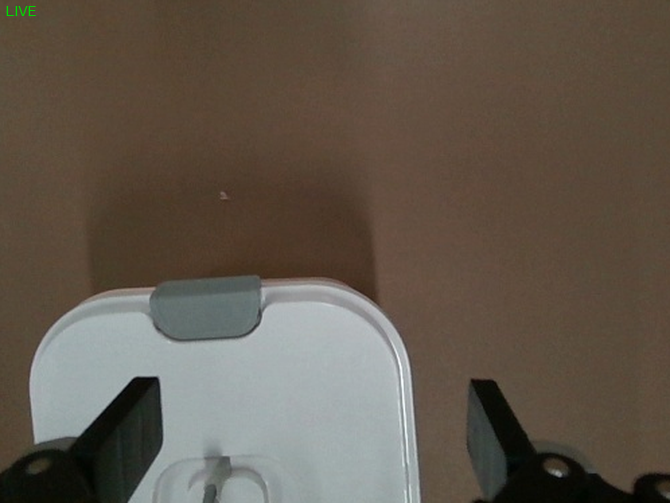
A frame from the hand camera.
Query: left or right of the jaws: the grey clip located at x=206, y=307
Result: It's left for the grey clip located at x=206, y=307.
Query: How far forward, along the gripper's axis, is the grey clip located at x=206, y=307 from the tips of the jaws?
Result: Around 0.138m forward.
